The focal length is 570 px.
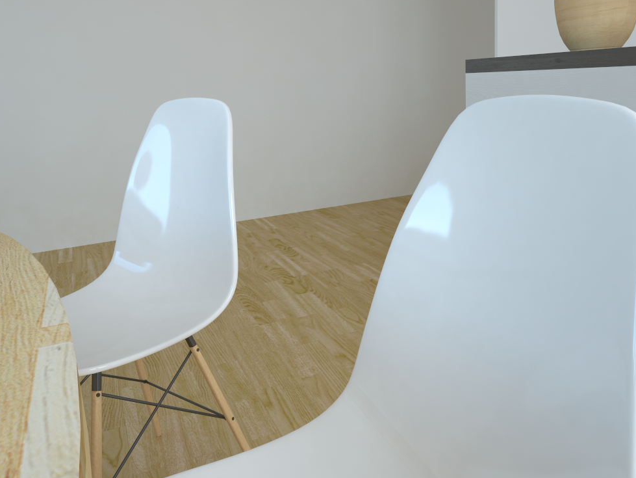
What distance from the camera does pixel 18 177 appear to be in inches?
131

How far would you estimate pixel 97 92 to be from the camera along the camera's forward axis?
3.37m

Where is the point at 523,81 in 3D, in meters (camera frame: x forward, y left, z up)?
(1.50, -0.55, 0.42)

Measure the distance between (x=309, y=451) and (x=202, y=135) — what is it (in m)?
0.77

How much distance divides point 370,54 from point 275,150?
96 centimetres

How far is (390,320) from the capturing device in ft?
2.41

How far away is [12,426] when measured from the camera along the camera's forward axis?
375mm

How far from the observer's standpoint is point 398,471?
689 mm

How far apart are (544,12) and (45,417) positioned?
304cm

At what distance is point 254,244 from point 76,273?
3.15 feet

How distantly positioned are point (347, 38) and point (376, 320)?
346 cm

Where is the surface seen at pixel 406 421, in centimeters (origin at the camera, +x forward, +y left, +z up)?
(71, -11, -22)

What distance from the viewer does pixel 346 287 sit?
2593 millimetres

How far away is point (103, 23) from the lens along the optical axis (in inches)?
129

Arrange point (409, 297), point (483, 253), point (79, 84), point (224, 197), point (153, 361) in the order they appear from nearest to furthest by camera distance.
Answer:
1. point (483, 253)
2. point (409, 297)
3. point (224, 197)
4. point (153, 361)
5. point (79, 84)

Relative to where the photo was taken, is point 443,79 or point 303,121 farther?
point 443,79

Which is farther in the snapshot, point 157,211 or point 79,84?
point 79,84

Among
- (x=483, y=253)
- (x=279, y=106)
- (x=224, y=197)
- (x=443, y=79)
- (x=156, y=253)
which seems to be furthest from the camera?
(x=443, y=79)

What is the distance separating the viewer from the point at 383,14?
12.9 feet

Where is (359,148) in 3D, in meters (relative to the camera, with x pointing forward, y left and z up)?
(4.11, -0.30, 0.65)

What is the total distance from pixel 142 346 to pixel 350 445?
1.63ft

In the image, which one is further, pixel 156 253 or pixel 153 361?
pixel 153 361

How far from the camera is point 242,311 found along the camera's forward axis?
2.40 meters
